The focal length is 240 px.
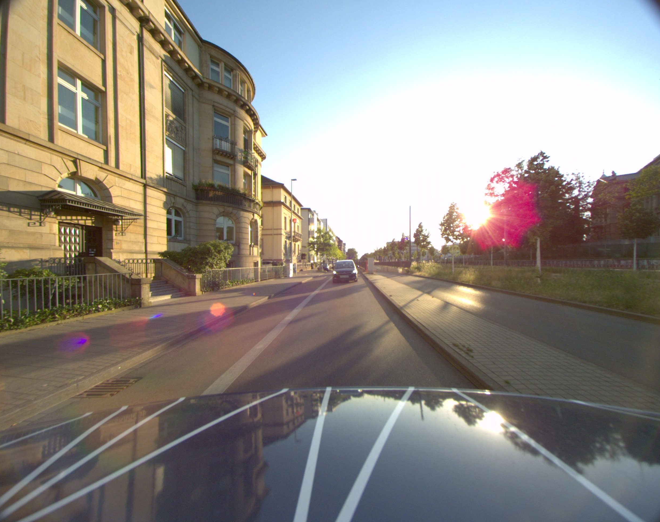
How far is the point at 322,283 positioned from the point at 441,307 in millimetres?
11352

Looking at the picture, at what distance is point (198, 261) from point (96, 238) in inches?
220

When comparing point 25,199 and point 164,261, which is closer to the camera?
point 25,199

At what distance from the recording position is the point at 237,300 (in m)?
10.3

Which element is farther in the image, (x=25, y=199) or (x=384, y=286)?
(x=384, y=286)

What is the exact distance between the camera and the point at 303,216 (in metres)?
56.0

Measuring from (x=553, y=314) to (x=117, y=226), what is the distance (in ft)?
53.6

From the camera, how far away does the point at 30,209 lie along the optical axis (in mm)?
7887

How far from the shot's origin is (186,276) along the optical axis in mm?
10429

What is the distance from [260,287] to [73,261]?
8.24 m

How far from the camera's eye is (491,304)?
27.5 feet

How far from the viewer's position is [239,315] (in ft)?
26.4

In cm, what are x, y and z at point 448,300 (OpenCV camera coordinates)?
(459, 155, 947)

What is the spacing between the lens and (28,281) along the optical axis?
612cm

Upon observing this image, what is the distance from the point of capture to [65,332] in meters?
5.39

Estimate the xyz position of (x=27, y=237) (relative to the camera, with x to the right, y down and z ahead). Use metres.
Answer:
(-9.72, -0.74, 7.82)

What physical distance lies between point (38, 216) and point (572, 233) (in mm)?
65193

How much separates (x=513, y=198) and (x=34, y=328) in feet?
56.1

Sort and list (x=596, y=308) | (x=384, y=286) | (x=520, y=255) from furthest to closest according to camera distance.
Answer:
(x=520, y=255) > (x=384, y=286) > (x=596, y=308)

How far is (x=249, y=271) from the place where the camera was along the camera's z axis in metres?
18.6

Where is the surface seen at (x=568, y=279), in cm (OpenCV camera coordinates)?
(1190, 91, 1222)

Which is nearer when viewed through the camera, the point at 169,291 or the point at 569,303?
the point at 569,303

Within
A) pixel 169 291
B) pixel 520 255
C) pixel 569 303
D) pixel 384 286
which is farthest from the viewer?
pixel 520 255
